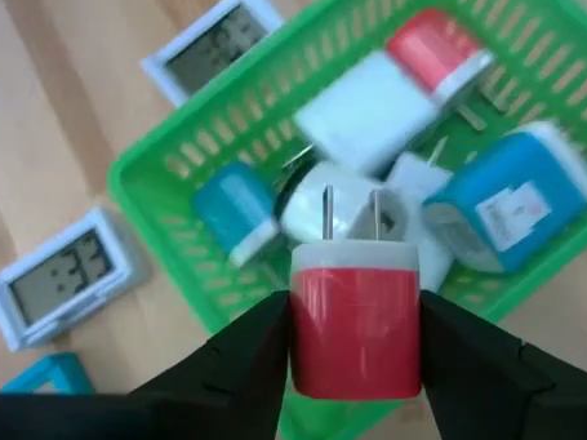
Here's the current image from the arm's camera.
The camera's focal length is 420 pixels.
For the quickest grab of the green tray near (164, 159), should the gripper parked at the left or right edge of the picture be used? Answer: left
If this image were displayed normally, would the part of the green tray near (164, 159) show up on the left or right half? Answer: left
